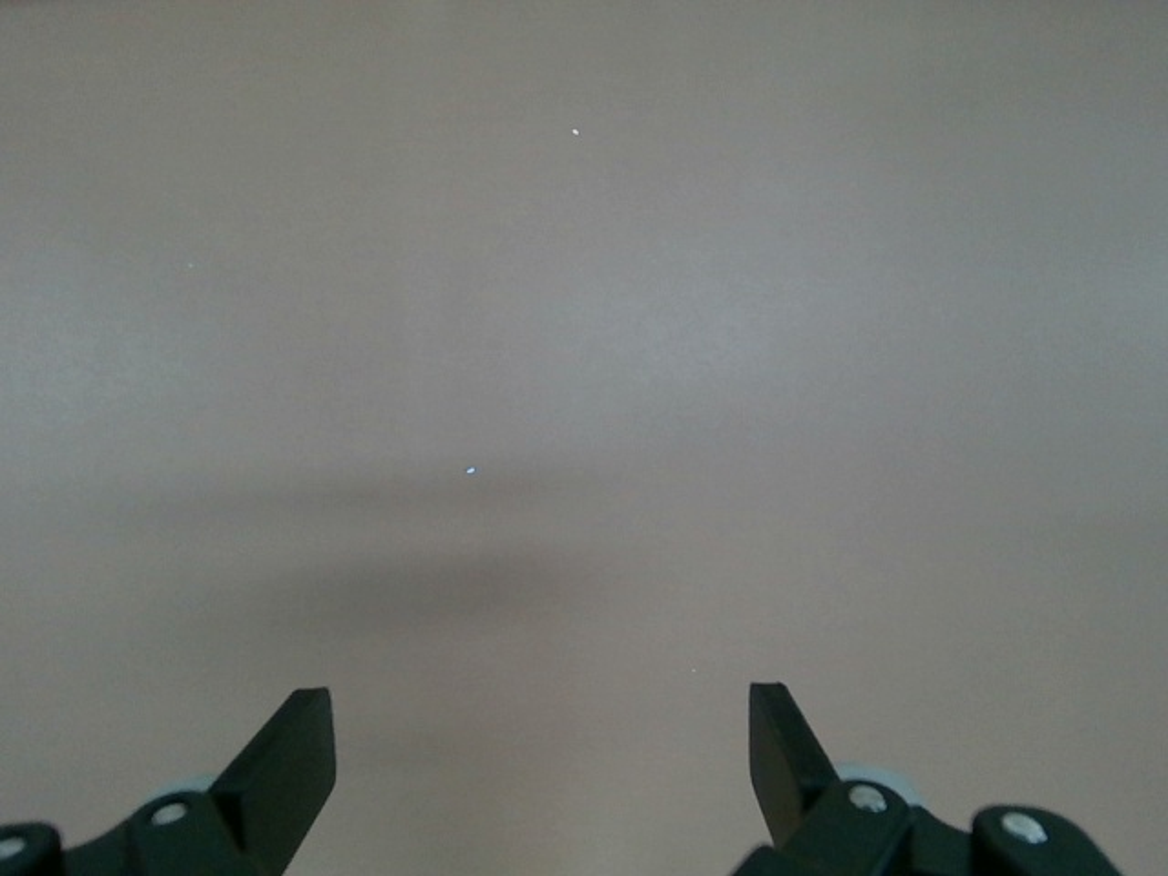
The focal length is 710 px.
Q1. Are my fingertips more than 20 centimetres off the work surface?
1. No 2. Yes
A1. 2.

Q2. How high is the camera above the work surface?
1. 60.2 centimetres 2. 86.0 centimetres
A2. 1.

